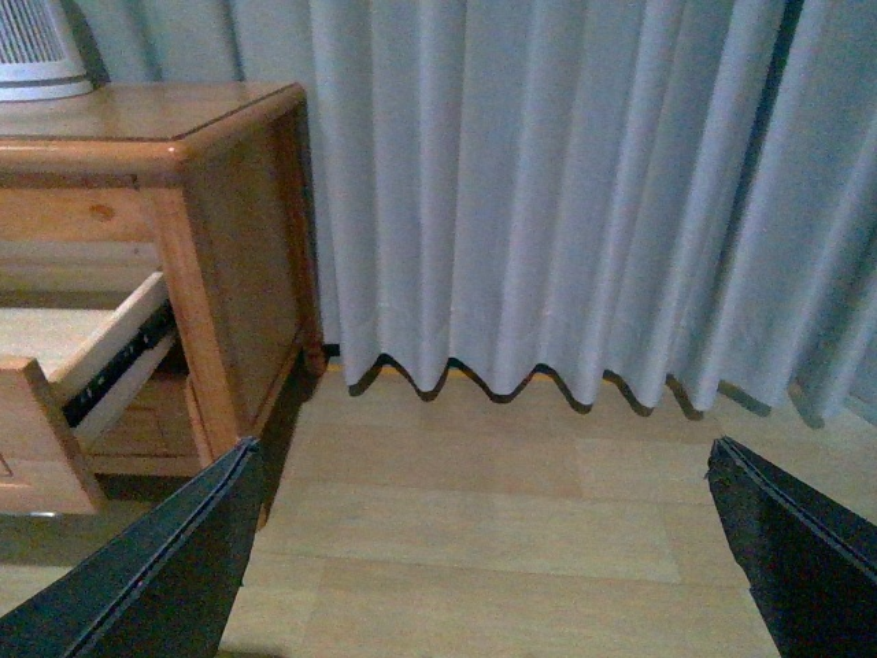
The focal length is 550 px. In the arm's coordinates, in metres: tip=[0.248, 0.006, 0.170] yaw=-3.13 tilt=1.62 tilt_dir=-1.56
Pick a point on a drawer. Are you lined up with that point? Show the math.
Drawer: pixel (80, 357)
Going straight down, the gripper lands: below the picture
Offset right in the picture ≈ -0.293 m
Offset up in the picture ≈ 0.287 m
Picture right, in the arm's axes = (cos(yaw), sin(yaw)) = (cos(-3.13), sin(-3.13)) = (-1.000, -0.012)
Picture up, in the arm's axes = (-sin(yaw), cos(yaw)) = (0.012, -1.000)
Move = offset right * picture right + offset up * picture up = -0.293 * (-1.000, -0.012) + 0.287 * (0.012, -1.000) = (0.296, -0.283) m
Goal = tip + move = (0.248, 0.006) + (0.296, -0.283) = (0.544, -0.277) m
Distance to move = sqrt(0.296^2 + (-0.283)^2) = 0.410 m
Lined up (within 0.02 m)? 0.410 >= 0.02, so no
